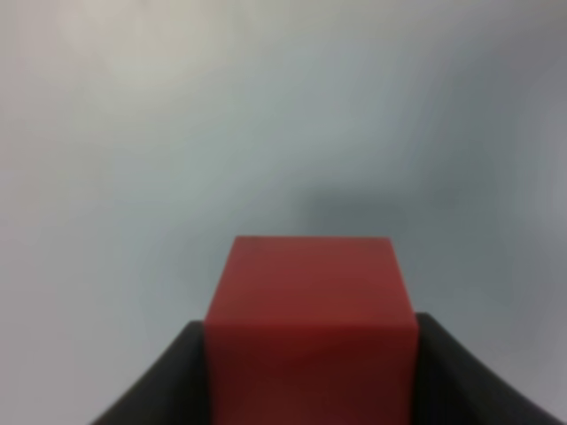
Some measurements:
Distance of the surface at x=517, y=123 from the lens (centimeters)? 18.9
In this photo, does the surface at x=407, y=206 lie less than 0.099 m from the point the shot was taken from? No.
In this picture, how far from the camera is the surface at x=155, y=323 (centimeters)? 21.0
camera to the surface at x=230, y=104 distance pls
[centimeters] 18.5
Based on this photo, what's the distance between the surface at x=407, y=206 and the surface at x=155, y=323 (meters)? 0.106
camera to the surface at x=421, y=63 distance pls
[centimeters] 18.2
